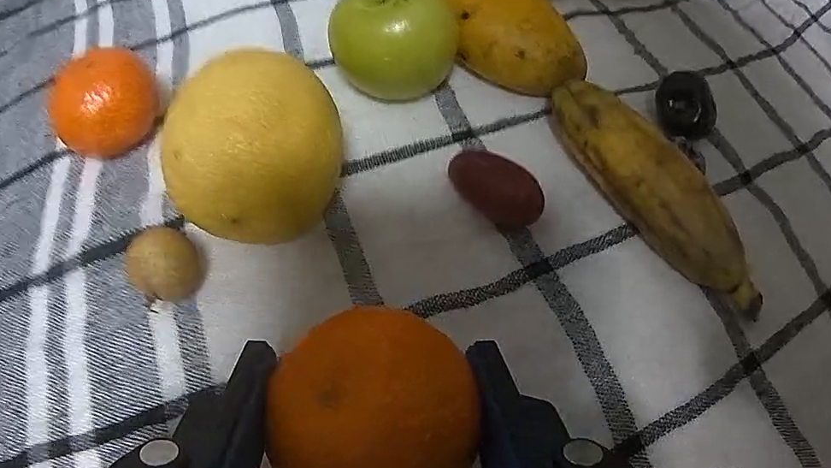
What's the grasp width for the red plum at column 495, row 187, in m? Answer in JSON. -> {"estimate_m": 0.020}
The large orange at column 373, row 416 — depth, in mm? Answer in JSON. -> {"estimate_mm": 89}
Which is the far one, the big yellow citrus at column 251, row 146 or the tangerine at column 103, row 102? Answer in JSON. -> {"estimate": "tangerine"}
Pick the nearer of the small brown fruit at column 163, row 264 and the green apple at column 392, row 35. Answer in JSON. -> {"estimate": "small brown fruit"}
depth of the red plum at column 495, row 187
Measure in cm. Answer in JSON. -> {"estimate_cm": 15.7}
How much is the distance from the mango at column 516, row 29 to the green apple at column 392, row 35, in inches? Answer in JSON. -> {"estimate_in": 1.9}
